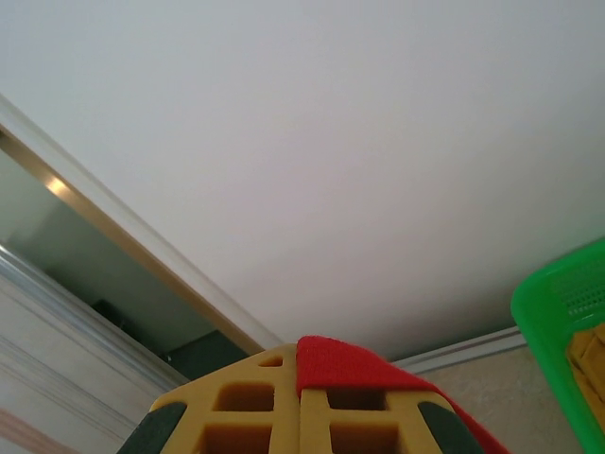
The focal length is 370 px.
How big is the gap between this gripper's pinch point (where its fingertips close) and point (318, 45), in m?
0.494

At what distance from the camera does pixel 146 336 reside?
3.807m

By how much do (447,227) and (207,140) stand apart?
429 millimetres

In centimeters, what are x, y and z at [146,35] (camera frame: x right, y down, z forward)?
(-22.8, -28.0, 54.6)

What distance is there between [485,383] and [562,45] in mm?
505

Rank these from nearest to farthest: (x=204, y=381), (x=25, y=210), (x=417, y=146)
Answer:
1. (x=204, y=381)
2. (x=417, y=146)
3. (x=25, y=210)

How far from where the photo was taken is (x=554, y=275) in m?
0.565

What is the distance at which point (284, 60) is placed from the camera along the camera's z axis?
0.523 metres

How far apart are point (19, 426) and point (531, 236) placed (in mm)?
1014

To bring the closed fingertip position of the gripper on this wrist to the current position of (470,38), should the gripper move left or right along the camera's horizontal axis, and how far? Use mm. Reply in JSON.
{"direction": "right", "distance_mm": 210}

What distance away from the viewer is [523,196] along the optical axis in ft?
1.833

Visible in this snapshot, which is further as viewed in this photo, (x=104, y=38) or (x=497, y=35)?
(x=104, y=38)

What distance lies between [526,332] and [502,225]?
0.168 meters

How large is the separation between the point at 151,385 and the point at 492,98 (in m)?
0.969

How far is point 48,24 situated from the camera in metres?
0.570

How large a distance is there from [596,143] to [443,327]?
429 mm

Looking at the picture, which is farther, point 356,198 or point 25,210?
point 25,210

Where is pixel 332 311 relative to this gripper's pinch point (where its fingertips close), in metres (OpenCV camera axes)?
(0.069, 0.156, 0.720)

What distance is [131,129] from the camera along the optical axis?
65.2 centimetres

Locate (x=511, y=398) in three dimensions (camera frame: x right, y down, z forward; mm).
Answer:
(324, 266, 565)

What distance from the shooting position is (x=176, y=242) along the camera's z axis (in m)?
0.805

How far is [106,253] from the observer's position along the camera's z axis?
3.157 metres

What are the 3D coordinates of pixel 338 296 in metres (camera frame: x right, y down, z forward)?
(0.081, 0.150, 0.779)

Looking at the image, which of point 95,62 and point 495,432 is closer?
point 495,432

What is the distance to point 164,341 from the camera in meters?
3.817

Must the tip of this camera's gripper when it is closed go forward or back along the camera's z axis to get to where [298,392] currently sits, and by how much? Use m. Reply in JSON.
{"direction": "back", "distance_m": 0.027}

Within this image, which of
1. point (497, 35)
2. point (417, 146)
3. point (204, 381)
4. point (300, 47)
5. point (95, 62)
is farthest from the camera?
point (95, 62)
